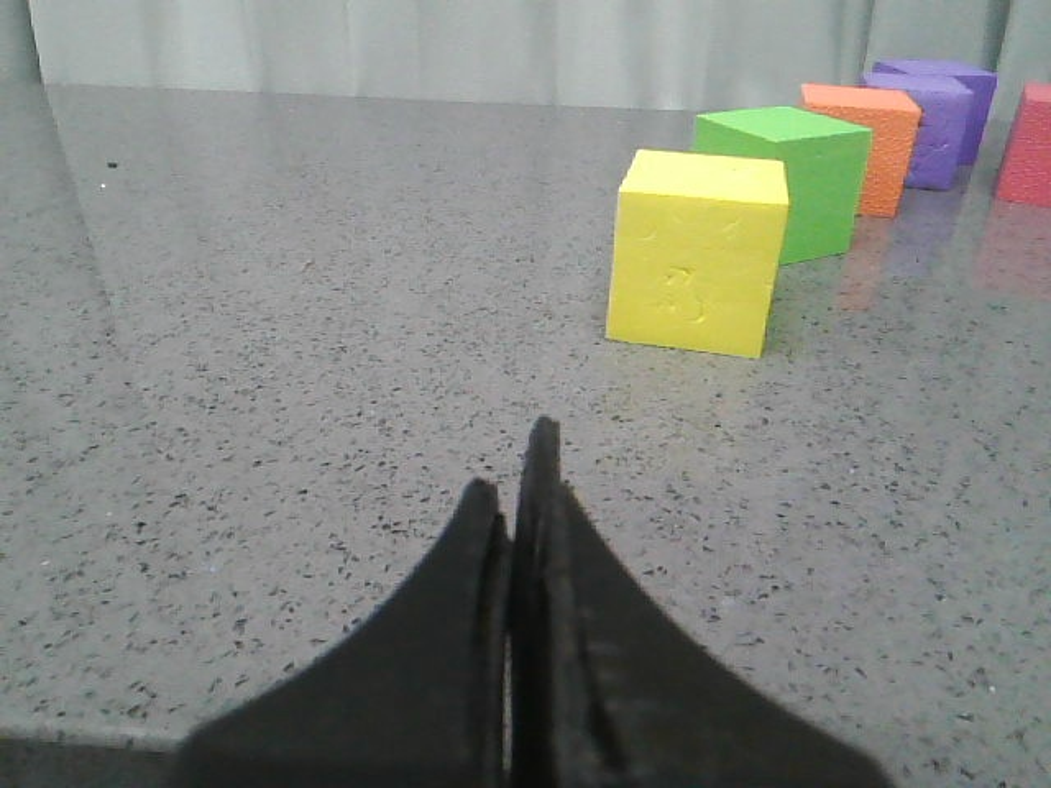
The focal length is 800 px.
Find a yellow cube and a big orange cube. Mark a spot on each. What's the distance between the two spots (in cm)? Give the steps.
Yellow cube: at (702, 217), depth ≈ 28.8 cm
Big orange cube: at (889, 114), depth ≈ 43.4 cm
Gap across the image ≈ 15.4 cm
Depth gap = 43.4 - 28.8 = 14.6 cm
Distance = √(gap across the image² + depth gap²) = √(15.4² + 14.6²) = 21.2 cm
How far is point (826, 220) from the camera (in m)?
0.394
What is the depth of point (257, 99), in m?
0.712
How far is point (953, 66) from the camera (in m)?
0.560
